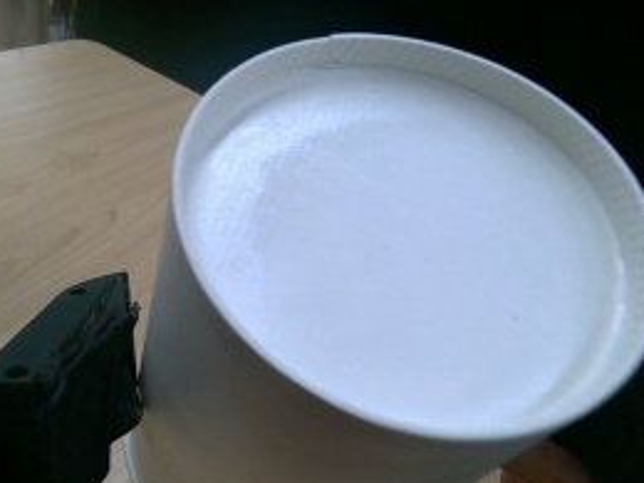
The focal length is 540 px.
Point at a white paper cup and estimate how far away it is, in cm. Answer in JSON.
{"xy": [407, 303], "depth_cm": 6.5}
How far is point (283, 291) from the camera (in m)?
0.06
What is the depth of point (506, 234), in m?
0.07
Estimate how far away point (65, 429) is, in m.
0.07
